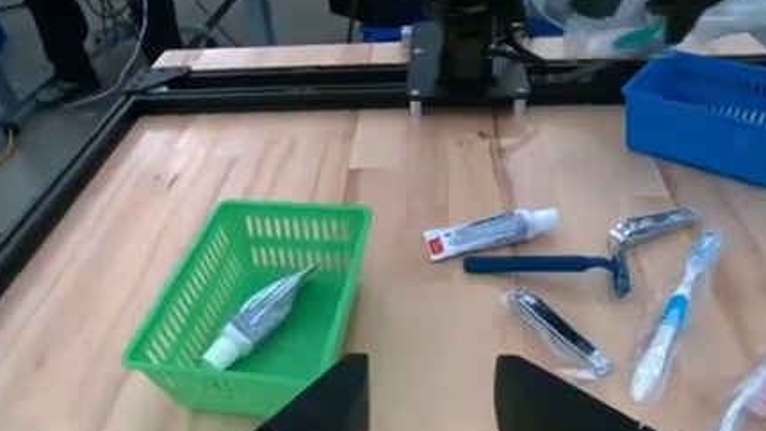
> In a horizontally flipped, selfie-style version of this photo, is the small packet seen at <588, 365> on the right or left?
left
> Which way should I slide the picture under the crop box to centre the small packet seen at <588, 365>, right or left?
left
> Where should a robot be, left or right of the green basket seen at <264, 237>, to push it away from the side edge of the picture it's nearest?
left
